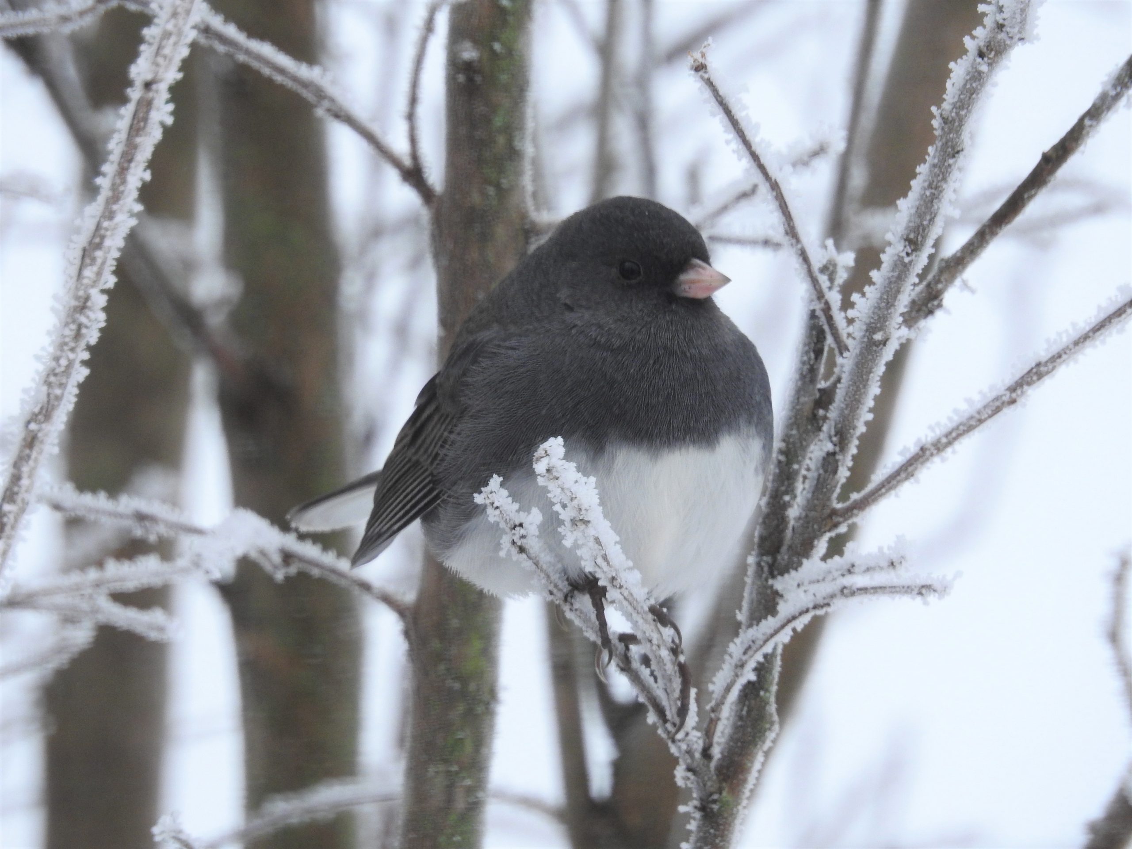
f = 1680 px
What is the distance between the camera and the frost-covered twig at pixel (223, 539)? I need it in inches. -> 11.8 inches
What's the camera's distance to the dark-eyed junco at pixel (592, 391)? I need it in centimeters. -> 32.5 centimeters
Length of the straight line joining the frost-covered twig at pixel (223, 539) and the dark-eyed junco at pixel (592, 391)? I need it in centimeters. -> 7.6 centimeters
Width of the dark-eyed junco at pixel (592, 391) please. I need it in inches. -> 2.8 inches
